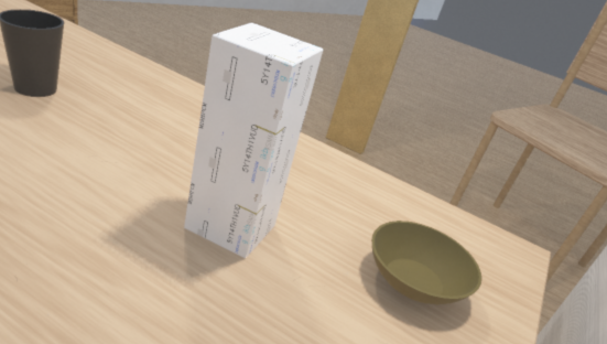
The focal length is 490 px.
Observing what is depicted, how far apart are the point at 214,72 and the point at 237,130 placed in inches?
2.06

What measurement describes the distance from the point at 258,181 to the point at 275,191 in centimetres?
5.0

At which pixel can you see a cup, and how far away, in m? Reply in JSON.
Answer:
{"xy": [32, 50], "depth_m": 0.603}

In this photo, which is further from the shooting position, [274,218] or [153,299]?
[274,218]

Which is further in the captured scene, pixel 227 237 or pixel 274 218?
pixel 274 218

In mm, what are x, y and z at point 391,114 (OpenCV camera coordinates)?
(478, -313, 2680)

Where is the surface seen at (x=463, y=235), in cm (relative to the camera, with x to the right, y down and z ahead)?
(20.0, 8.0, 61.5)

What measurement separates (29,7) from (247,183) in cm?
75.7

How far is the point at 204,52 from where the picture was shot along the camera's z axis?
278.8cm

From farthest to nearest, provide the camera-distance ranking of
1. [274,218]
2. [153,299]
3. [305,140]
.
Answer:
[305,140] → [274,218] → [153,299]

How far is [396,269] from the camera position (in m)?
0.516

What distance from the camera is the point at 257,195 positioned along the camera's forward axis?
0.440m

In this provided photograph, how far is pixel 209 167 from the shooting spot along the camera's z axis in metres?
0.448

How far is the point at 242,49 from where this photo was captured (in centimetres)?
38.8

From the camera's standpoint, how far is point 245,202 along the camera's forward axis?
1.470 feet

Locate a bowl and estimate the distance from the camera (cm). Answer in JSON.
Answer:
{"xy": [424, 262], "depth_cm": 53.6}

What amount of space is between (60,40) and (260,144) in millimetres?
381

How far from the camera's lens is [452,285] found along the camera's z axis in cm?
50.8

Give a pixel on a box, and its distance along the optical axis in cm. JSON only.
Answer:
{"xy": [248, 133], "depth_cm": 41.7}

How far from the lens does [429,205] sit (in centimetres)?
65.8
